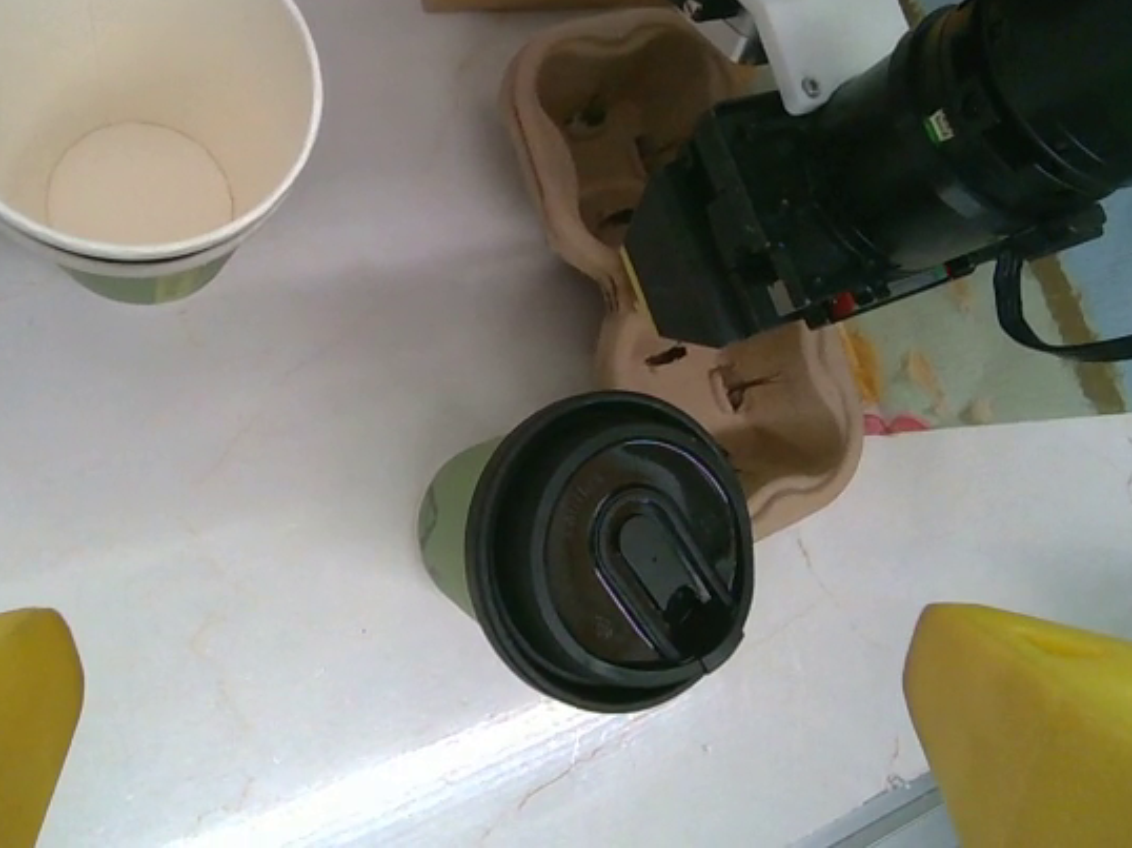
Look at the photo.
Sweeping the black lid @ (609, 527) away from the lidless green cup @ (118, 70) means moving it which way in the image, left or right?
right
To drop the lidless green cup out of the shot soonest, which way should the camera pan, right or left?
right
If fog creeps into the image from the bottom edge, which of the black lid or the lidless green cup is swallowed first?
the black lid
